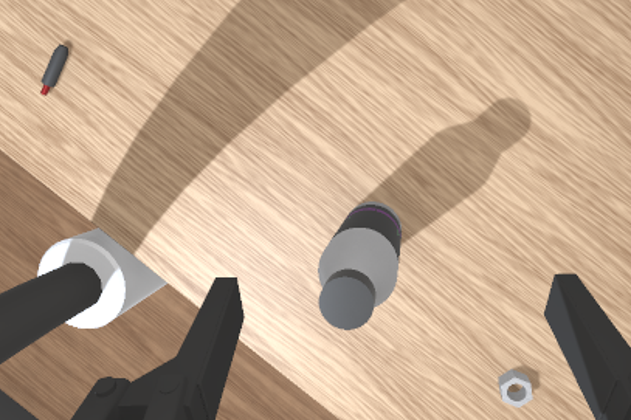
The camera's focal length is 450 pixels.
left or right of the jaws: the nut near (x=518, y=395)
Going by the photo, right.
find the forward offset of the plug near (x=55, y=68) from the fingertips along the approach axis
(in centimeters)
29.7 centimeters forward.
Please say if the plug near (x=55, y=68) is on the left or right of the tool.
Confirmed: left.
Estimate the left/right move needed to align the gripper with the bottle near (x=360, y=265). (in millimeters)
Just about 10 millimeters to the left.
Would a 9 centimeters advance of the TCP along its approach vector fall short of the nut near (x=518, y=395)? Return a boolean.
true
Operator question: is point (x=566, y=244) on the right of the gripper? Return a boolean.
true
